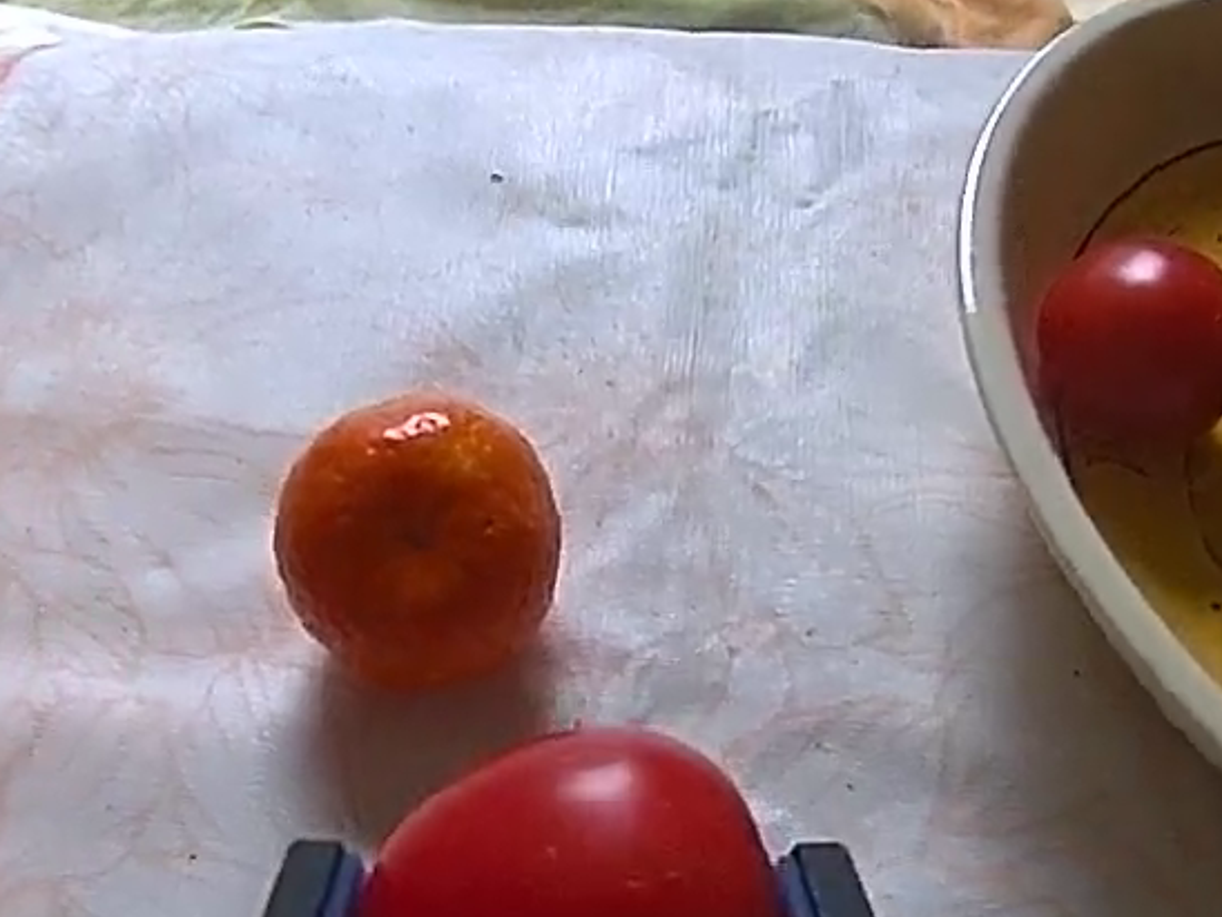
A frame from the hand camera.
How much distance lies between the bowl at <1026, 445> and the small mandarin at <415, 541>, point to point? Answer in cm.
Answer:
8 centimetres
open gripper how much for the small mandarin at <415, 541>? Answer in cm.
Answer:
4 centimetres
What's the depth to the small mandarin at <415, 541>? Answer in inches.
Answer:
7 inches
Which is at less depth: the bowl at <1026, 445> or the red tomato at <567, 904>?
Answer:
the red tomato
